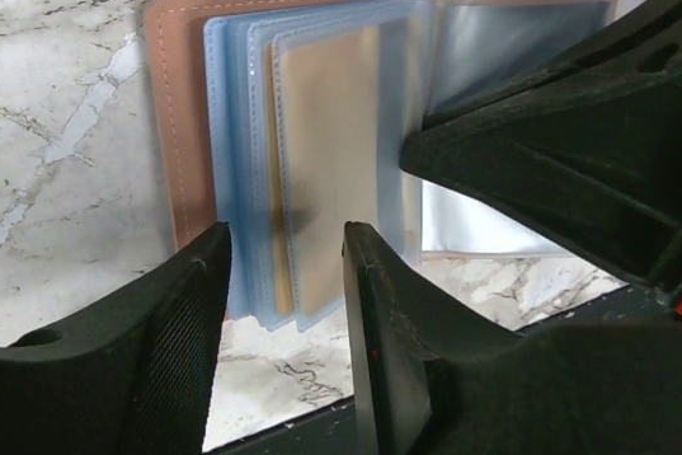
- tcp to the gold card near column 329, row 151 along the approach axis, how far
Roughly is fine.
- about 1 in
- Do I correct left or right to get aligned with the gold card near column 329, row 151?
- right
